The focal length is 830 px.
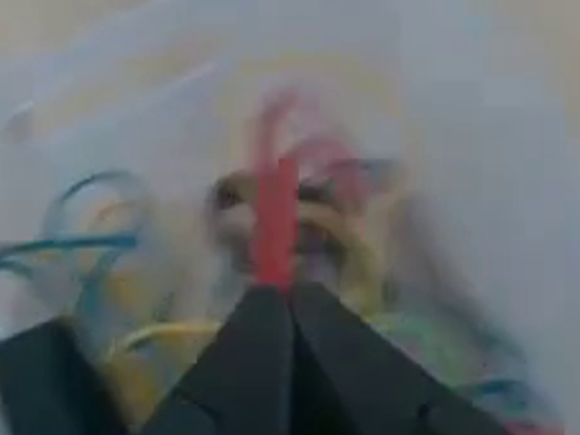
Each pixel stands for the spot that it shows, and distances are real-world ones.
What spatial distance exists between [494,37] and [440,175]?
2.06 inches

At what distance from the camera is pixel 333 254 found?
24.5 centimetres

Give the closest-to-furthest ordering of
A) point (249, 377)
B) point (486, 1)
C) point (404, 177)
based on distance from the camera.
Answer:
point (249, 377) → point (404, 177) → point (486, 1)

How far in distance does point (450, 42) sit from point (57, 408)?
0.548ft

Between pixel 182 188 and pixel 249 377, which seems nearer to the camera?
pixel 249 377

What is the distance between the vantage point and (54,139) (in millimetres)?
257

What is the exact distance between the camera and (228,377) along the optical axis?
80mm

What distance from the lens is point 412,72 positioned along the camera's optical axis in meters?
0.269

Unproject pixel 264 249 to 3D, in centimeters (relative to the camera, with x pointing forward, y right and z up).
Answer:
(24.4, -0.8, -0.9)

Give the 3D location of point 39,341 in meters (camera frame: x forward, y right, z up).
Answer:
(0.200, -0.062, -0.030)

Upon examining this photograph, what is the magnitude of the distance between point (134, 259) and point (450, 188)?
9.7 centimetres

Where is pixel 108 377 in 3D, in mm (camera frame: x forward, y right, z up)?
(220, -49, -43)

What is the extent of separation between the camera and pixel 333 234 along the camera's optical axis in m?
0.248

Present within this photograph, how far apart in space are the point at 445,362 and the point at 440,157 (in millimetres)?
62

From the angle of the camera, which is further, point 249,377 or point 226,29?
point 226,29

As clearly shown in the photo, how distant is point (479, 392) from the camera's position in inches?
9.20

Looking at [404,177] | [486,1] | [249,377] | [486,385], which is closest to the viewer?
[249,377]

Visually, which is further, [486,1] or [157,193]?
[486,1]

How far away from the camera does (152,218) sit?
0.248 metres

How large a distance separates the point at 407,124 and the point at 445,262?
0.149ft

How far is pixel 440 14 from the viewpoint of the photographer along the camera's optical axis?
0.910 ft

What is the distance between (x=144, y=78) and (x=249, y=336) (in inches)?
7.44

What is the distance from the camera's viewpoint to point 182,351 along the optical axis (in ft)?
0.762
